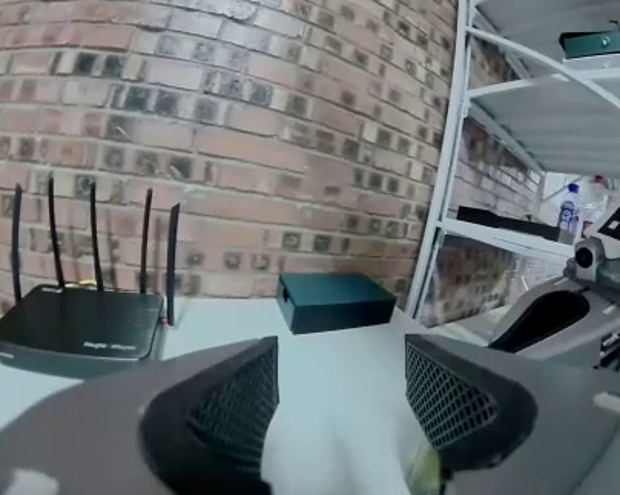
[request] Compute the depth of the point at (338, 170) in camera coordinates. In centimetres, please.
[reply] It's roughly 52.9 centimetres from the lens.
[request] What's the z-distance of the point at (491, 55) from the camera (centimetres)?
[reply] Close to 60.3 centimetres.
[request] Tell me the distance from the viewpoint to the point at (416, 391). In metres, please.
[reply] Estimated at 0.080 metres.
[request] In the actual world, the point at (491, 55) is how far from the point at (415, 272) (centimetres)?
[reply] 98.7 centimetres or so.
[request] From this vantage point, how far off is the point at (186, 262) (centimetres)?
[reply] The point at (186, 262) sits about 47.0 centimetres away.
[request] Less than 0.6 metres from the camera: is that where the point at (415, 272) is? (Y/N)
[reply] N.
